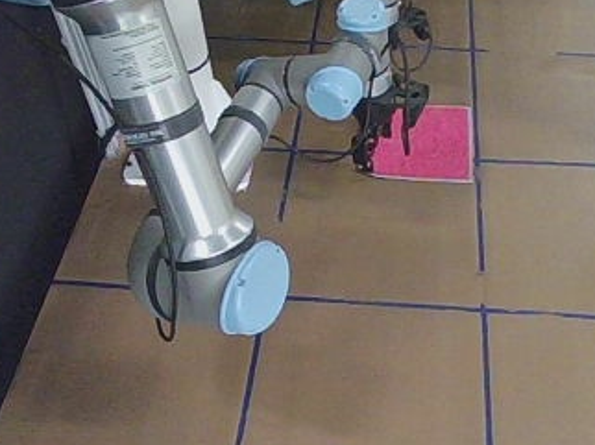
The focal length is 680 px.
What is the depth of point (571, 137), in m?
1.514
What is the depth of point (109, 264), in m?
1.291
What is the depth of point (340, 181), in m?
1.434
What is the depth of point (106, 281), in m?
1.273
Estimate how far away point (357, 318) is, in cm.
122.8
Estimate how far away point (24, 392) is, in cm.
113.8
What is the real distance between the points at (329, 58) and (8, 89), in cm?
60.4
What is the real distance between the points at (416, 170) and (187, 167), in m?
0.786
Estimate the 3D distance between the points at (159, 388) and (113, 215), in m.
0.425
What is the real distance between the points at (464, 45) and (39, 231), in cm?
109.8
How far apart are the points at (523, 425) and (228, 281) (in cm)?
57.1
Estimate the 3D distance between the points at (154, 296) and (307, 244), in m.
0.514
